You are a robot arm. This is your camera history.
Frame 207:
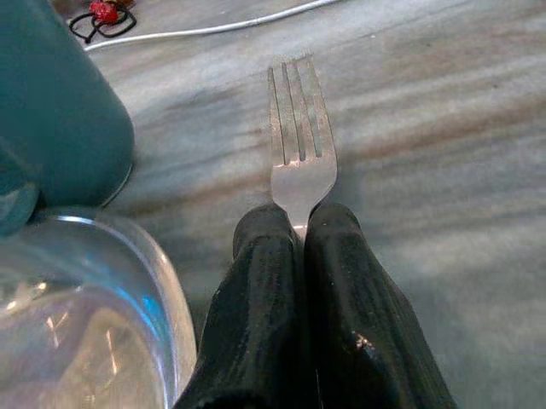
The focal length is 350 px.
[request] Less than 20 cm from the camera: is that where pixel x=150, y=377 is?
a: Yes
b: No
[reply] a: Yes
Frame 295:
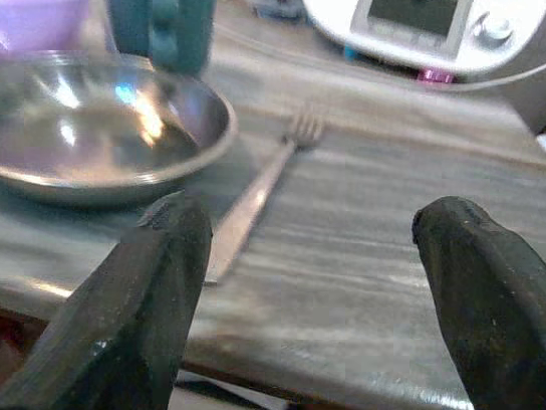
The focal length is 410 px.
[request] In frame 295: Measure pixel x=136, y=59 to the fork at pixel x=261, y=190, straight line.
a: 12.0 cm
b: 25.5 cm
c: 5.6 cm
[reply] a: 12.0 cm
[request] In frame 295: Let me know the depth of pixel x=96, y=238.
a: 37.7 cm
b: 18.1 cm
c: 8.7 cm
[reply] b: 18.1 cm
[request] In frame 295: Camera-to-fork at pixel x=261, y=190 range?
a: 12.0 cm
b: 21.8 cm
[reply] b: 21.8 cm
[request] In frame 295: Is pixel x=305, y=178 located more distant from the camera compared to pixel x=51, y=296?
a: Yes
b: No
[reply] a: Yes
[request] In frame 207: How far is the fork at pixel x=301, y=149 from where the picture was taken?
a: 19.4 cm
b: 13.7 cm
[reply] b: 13.7 cm
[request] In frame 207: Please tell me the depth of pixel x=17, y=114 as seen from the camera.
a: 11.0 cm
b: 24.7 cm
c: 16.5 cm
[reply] a: 11.0 cm
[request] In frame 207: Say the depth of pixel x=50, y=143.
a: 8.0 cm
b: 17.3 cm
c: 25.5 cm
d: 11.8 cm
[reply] d: 11.8 cm
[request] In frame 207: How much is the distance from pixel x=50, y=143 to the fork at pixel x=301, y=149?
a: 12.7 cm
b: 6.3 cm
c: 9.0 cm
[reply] c: 9.0 cm
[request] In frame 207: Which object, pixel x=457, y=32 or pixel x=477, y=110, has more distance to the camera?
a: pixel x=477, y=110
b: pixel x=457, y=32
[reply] b: pixel x=457, y=32
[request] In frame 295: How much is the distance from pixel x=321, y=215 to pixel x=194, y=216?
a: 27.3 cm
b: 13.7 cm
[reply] b: 13.7 cm
